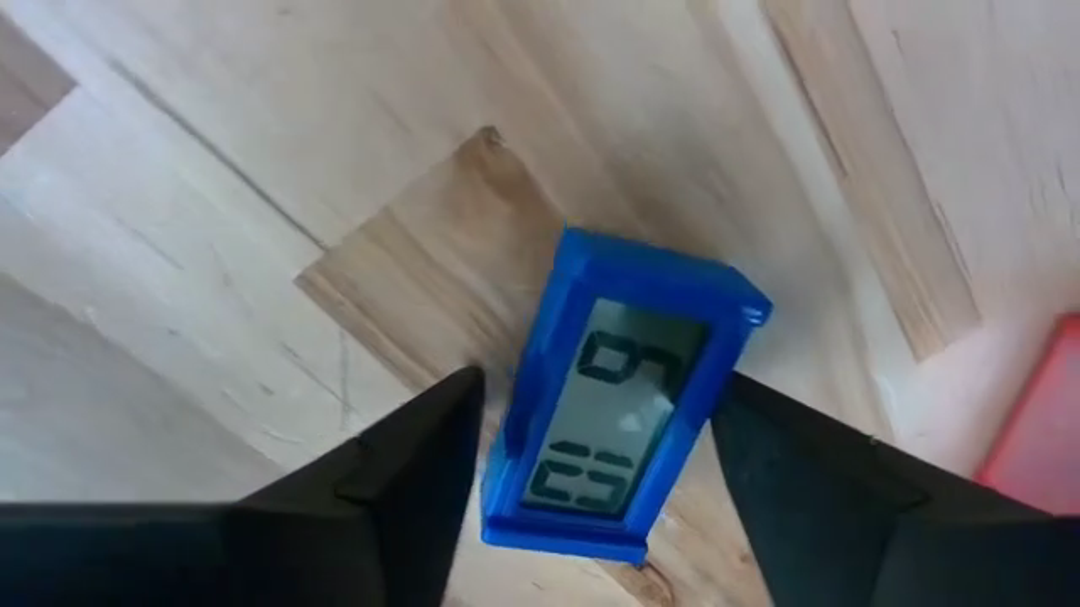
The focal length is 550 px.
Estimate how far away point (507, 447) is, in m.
0.089
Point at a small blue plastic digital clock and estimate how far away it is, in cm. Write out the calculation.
Position in the image: (616, 405)
Edge pixels: (572, 553), (673, 252)
Span in the image = sqrt((673 - 572)**2 + (553 - 252)**2) = 317 px
Actual span ~ 5.5 cm
Distance = focal length * actual span / span in the image = 550 * 5.5 / 317 = 9.5 cm
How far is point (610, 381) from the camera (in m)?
0.085
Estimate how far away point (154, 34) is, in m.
0.065
